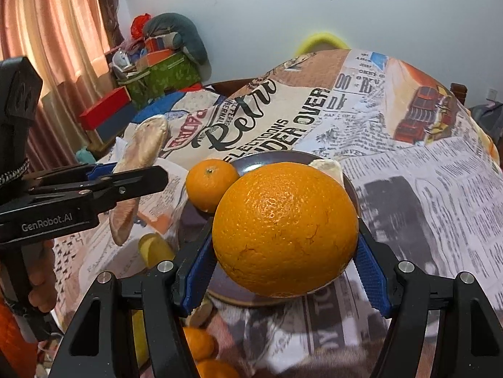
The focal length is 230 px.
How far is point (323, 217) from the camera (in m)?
0.079
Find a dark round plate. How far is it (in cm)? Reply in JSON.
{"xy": [222, 287], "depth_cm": 17.4}
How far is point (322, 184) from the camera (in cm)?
8.8
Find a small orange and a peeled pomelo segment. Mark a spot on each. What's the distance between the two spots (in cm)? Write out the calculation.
Small orange: at (210, 177), depth ≈ 22.7 cm
Peeled pomelo segment: at (142, 151), depth ≈ 13.5 cm
Gap across the image ≈ 3.2 cm
Depth gap = 22.7 - 13.5 = 9.2 cm
Distance = sqrt(gap across the image^2 + depth gap^2) = sqrt(3.2^2 + 9.2^2) = 9.7 cm
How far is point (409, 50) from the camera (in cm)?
109.0
